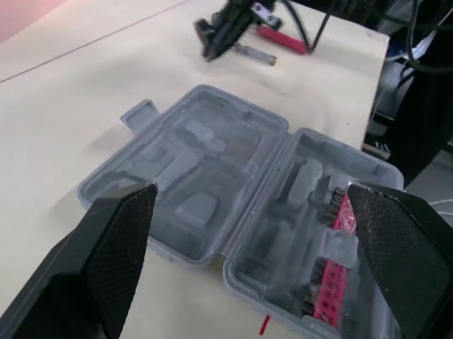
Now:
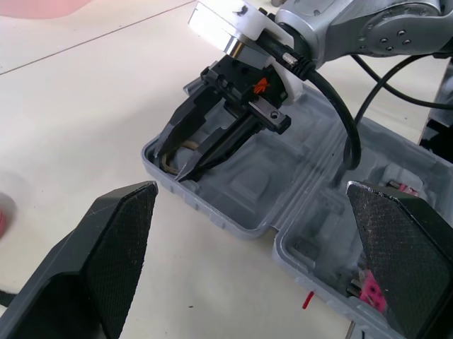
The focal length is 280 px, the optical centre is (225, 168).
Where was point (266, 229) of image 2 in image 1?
[214, 258]
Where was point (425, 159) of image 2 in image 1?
[367, 164]
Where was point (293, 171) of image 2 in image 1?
[241, 191]
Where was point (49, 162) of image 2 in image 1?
out of view
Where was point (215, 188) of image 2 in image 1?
[160, 219]
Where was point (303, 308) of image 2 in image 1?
[260, 334]
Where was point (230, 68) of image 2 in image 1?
moved
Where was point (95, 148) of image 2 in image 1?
[26, 192]
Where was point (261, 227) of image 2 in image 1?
[209, 256]
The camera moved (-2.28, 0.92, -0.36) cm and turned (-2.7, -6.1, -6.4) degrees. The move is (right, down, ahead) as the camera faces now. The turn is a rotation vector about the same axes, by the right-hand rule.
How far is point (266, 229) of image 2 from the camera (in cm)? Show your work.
In image 1: (214, 258)
Lens distortion: small
With the camera's turn undone = (214, 258) rotated by (2.7, 6.1, 6.4) degrees = (235, 244)
Parallax in x = 235 - 266 = -31 px
Pixels from centre = 235 - 225 = 10 px
Depth = (focal length * move right - pixels from centre * move ahead) / parallax = (280 * (-2.28) - 10 * (-0.36)) / (-31) = (-638.4 - (-3.6)) / (-31) = -634.8 / (-31) = 20.5 cm
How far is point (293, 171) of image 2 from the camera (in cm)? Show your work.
In image 1: (241, 191)
Lens distortion: small
With the camera's turn undone = (241, 191) rotated by (2.7, 6.1, 6.4) degrees = (269, 181)
Parallax in x = 269 - 293 = -24 px
Pixels from centre = 269 - 225 = 44 px
Depth = (focal length * move right - pixels from centre * move ahead) / parallax = (280 * (-2.28) - 44 * (-0.36)) / (-24) = (-638.4 - (-15.84)) / (-24) = -622.56 / (-24) = 25.9 cm
